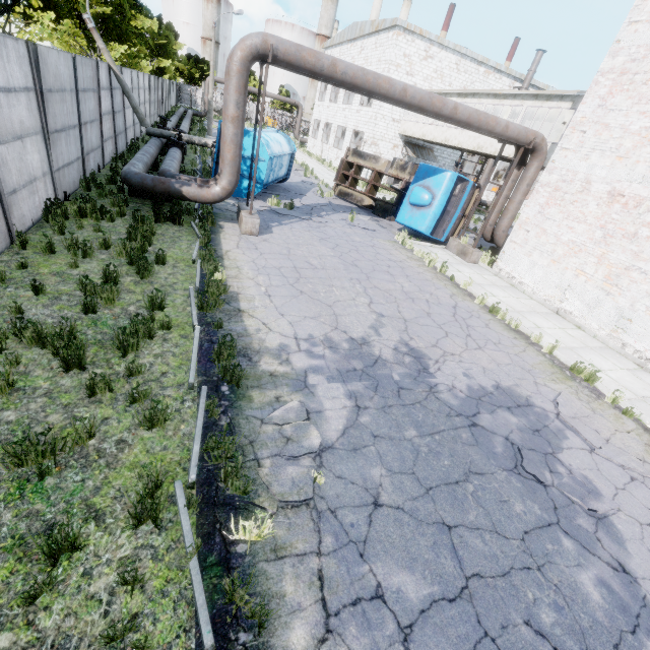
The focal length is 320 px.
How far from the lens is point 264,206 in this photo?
575 inches

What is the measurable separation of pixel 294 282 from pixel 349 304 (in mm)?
1625

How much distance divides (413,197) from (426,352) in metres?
10.1

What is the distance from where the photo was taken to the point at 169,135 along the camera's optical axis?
1577cm

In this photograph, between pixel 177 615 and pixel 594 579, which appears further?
pixel 594 579

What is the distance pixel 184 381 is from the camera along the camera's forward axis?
4961 mm

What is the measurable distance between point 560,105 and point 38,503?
22.8 m

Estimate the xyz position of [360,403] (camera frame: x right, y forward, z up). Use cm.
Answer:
(59, 545, -132)

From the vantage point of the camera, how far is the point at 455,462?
487 centimetres

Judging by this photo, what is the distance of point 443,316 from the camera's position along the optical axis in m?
9.21

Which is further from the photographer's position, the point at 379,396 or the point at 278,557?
the point at 379,396

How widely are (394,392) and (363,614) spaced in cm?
334

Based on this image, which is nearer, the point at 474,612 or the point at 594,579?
the point at 474,612

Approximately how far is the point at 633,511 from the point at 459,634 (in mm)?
3782

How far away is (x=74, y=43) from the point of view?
2283cm

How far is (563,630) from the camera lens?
335 cm

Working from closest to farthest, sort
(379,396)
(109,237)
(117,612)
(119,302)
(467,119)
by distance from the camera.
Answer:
(117,612), (379,396), (119,302), (109,237), (467,119)

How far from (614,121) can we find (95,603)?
16.1 metres

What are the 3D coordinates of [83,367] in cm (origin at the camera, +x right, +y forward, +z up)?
(-343, 462, -60)

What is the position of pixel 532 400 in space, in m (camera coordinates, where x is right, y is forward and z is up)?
(4.29, 6.72, -1.56)

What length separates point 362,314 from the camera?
26.8ft

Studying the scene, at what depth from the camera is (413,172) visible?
1756cm

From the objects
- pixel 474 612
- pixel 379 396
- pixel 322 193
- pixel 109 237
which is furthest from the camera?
pixel 322 193
